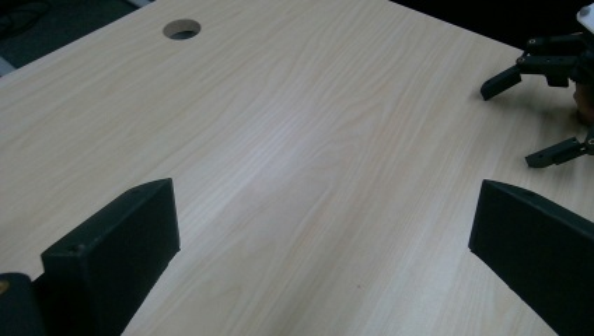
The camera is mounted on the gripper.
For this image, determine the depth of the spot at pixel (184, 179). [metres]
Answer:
About 0.276 m.
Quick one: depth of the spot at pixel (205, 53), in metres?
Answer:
About 0.378 m.
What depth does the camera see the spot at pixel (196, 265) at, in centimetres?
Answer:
About 23.3 cm.
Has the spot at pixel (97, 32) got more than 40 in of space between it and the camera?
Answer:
No.
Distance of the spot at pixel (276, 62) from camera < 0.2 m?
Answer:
No.
